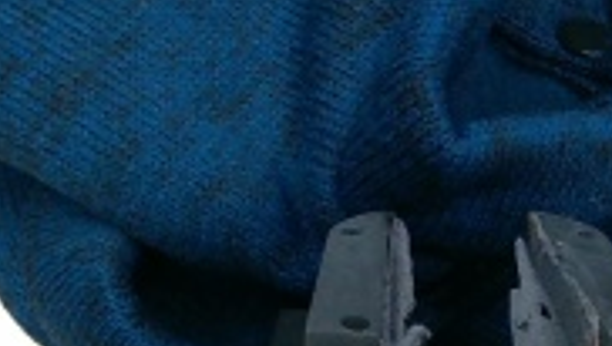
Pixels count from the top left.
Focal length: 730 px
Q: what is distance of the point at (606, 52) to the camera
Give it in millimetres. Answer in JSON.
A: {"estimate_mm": 140}
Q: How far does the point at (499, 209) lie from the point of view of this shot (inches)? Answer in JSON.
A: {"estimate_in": 4.1}
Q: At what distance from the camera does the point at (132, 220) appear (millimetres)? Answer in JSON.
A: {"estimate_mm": 122}
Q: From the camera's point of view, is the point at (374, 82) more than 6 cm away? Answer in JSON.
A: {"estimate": true}
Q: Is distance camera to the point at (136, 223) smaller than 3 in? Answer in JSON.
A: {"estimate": false}
